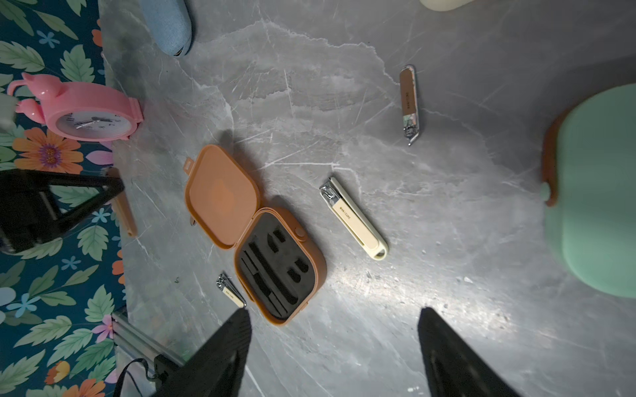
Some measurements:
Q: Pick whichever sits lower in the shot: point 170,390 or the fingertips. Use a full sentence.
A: Point 170,390 is lower in the shot.
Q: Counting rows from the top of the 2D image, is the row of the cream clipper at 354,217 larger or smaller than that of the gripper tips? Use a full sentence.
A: The row number is smaller for the cream clipper at 354,217.
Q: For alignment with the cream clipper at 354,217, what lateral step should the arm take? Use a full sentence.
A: The arm's lateral step to align the jaws with the cream clipper at 354,217 is 2.9 centimetres right.
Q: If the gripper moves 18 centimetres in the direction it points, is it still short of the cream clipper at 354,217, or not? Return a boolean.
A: false
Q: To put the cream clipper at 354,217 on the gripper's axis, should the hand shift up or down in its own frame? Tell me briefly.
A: Move the gripper down.
